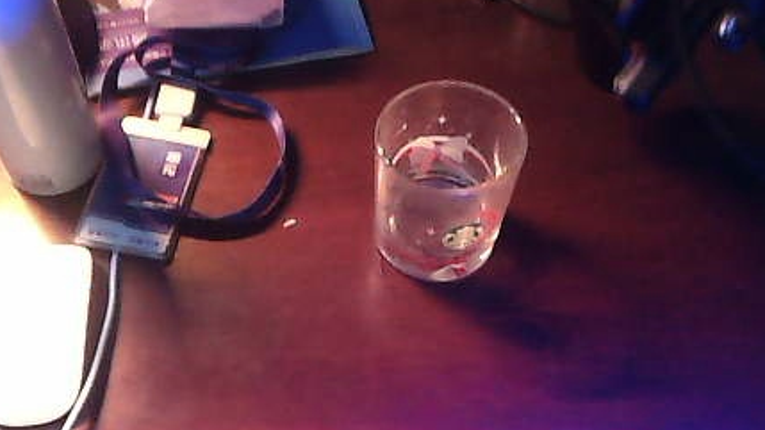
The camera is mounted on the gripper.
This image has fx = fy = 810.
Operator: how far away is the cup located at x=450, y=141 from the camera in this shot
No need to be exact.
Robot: 18 inches
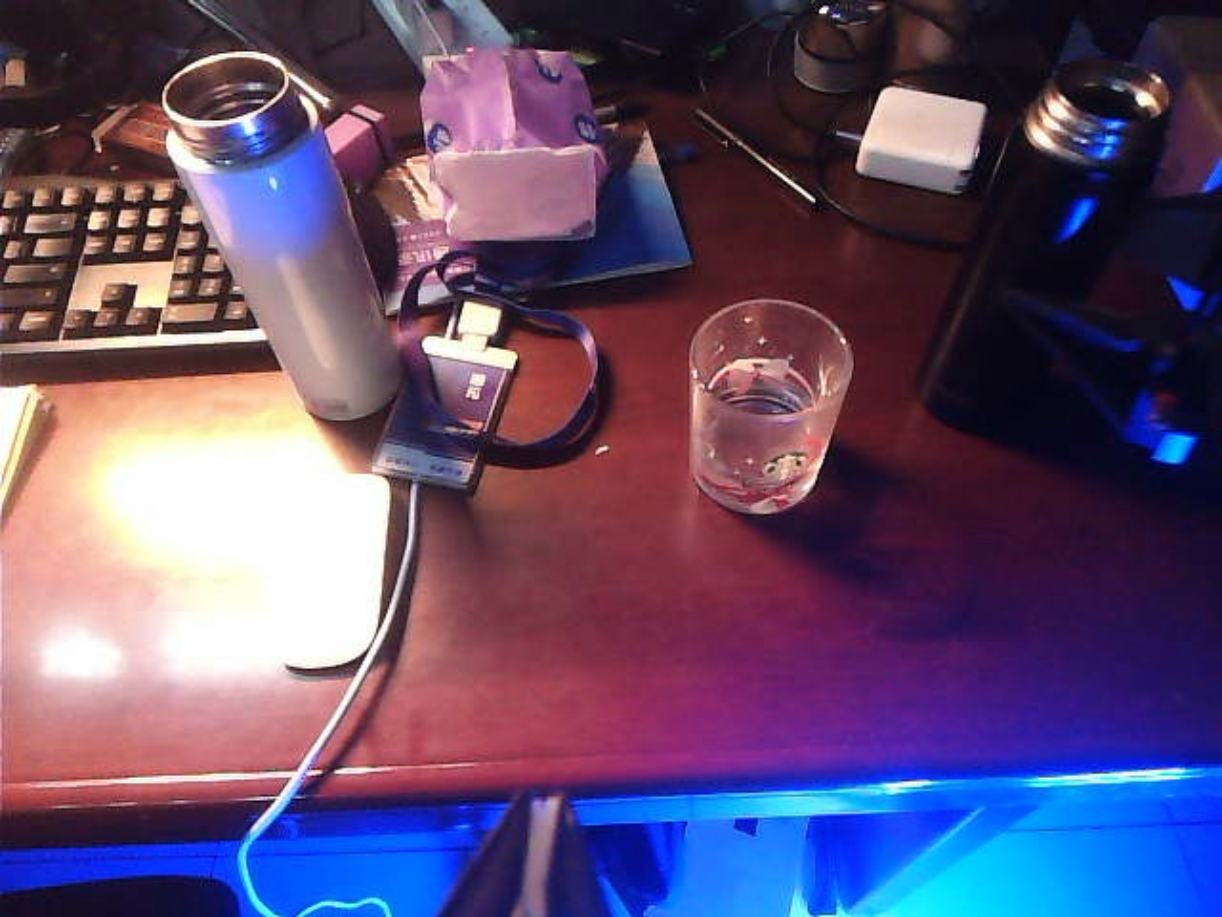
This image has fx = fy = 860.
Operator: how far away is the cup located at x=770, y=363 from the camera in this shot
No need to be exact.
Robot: 18 inches
